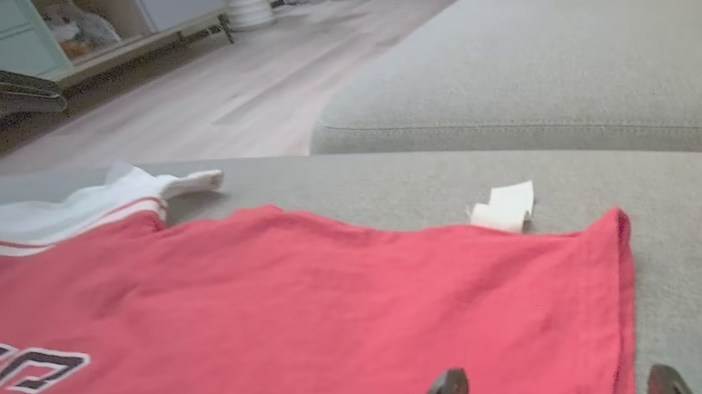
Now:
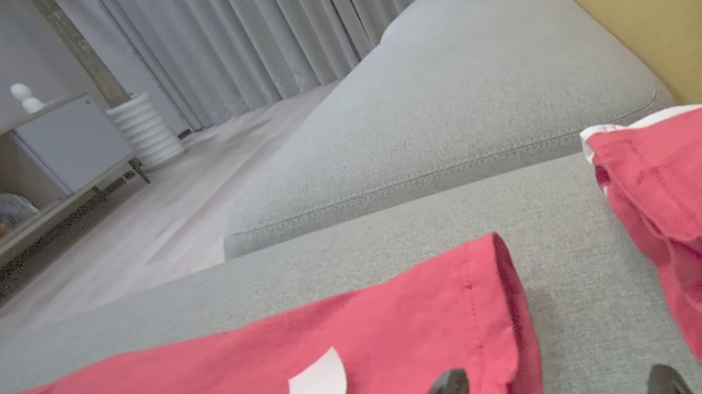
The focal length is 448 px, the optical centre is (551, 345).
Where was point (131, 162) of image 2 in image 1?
[219, 17]
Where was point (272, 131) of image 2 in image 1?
[365, 26]
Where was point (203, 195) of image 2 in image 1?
[283, 72]
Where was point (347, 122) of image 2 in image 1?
[462, 47]
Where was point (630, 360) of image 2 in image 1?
out of view
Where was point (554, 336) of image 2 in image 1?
[655, 333]
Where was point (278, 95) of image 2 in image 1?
out of view
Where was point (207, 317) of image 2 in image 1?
[311, 208]
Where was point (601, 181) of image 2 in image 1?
out of view
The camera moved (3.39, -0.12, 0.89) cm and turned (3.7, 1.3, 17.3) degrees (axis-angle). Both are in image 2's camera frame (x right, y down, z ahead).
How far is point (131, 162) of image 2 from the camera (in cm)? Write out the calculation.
In image 1: (219, 17)
Lens distortion: too large to triangulate
Depth ≈ 231.0 cm
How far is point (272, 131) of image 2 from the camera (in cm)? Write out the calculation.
In image 1: (365, 26)
Lens distortion: too large to triangulate
Depth ≈ 239.0 cm
